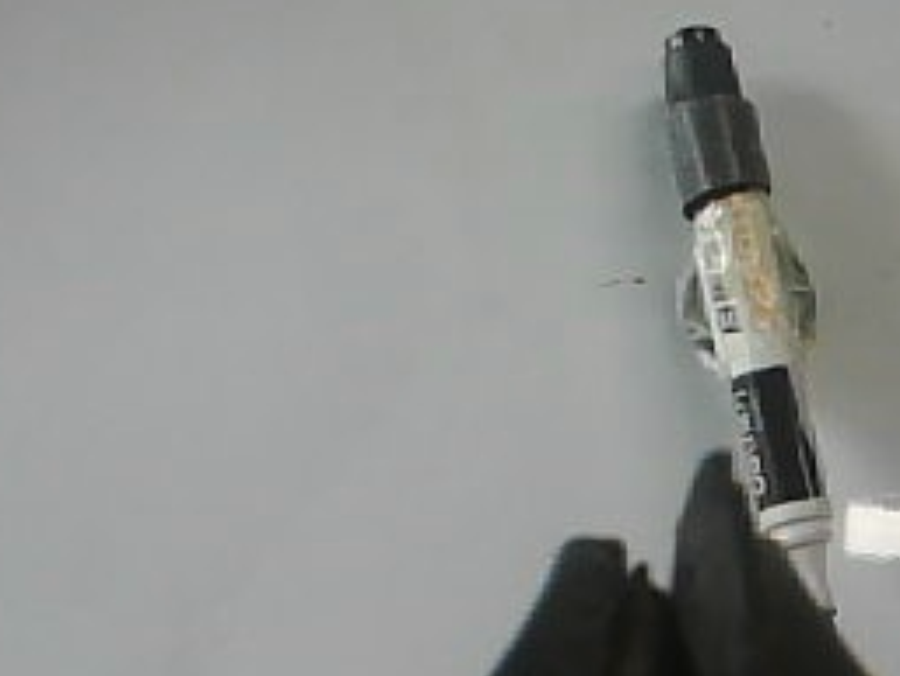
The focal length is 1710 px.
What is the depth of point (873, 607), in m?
0.366
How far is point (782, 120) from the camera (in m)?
0.392
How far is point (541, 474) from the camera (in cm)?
37.5
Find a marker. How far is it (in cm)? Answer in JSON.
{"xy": [758, 302], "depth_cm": 35.4}
